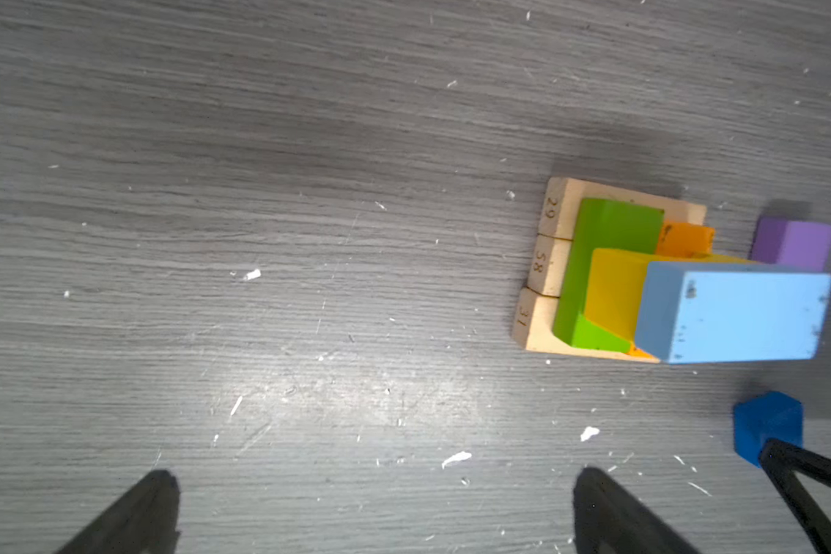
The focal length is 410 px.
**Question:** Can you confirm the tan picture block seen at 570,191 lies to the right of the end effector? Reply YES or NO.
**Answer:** YES

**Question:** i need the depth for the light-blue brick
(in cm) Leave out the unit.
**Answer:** 13.0

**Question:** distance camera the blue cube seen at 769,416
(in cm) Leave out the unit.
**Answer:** 22.6

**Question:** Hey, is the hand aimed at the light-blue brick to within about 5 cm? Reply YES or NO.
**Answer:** NO

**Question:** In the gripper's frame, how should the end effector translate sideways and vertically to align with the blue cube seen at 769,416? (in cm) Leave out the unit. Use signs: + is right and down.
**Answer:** [22.3, 8.5]

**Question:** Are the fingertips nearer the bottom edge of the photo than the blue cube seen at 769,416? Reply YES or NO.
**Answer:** YES

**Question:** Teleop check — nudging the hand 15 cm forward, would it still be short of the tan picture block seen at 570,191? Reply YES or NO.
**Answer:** NO

